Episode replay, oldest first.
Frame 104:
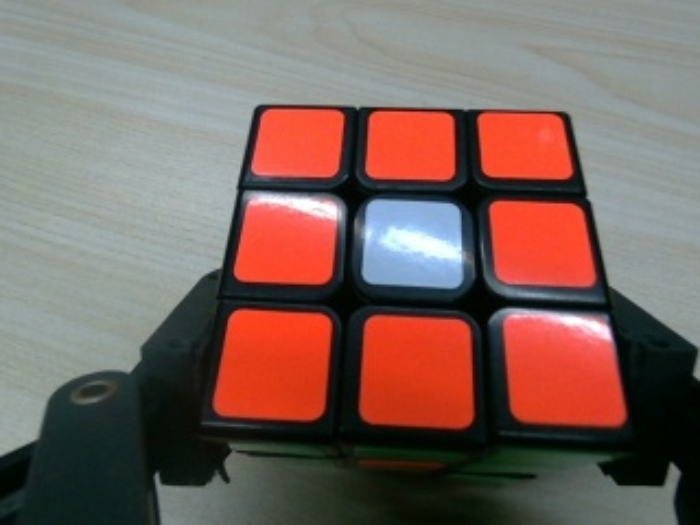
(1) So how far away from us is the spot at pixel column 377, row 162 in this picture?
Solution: Roughly 8 centimeters from the viewpoint.
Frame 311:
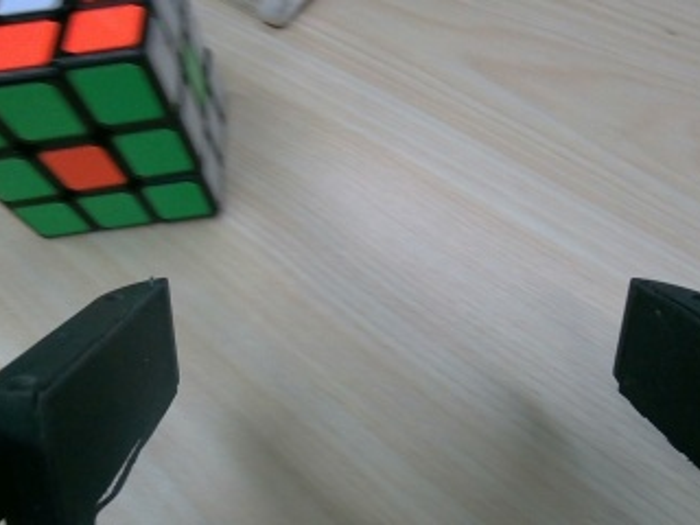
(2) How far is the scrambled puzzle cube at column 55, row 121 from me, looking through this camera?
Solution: Close to 11 centimeters.
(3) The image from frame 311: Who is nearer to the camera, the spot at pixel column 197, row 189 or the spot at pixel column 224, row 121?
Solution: Going with the spot at pixel column 197, row 189.
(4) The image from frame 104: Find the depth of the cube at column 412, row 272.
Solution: Its depth is about 7 centimeters.
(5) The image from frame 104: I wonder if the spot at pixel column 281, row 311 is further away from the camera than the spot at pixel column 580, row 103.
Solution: no
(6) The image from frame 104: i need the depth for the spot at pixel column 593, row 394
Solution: Somewhere near 6 centimeters.
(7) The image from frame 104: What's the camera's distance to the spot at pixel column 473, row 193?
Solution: Approximately 8 centimeters.
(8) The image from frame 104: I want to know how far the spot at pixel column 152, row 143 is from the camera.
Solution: I'd say 16 centimeters.
